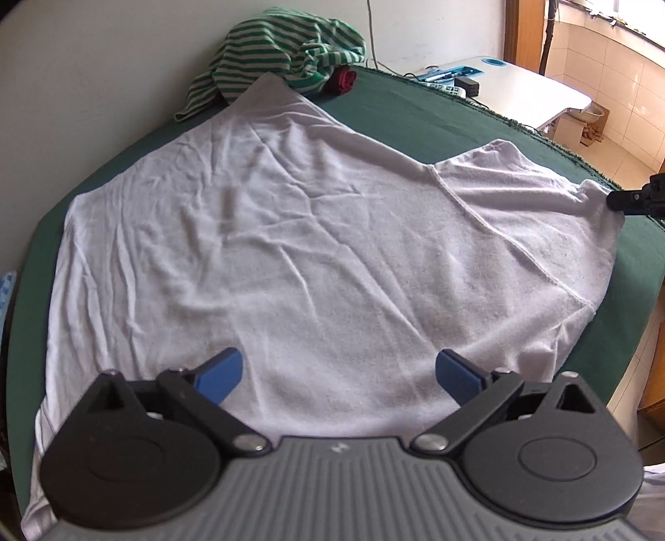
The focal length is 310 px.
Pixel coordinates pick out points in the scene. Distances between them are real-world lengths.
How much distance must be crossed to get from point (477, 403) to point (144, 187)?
458mm

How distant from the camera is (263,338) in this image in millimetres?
196

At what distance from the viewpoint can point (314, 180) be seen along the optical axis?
290 millimetres

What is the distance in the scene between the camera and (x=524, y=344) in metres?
0.17

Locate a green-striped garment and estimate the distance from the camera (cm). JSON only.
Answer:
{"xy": [274, 54], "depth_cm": 41.1}

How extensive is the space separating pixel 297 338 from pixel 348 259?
6.9 centimetres

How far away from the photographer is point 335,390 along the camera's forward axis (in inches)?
6.61

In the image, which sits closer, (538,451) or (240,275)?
(538,451)

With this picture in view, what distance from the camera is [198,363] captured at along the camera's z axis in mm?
190

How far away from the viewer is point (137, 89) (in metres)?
0.44

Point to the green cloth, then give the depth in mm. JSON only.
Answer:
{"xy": [407, 121], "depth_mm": 344}

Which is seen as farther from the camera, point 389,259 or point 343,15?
point 343,15

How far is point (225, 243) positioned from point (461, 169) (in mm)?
231

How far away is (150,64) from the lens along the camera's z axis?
42.4 centimetres

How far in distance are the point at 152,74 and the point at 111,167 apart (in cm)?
20.9

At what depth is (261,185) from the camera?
0.30m

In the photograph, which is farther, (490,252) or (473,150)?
(473,150)

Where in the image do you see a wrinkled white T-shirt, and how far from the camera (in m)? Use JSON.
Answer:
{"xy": [299, 232], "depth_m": 0.250}

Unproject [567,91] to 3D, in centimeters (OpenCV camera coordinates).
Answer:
(73.9, -60.1, 67.1)

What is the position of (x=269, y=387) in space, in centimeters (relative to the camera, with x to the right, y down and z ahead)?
(-4.4, 6.8, 17.4)
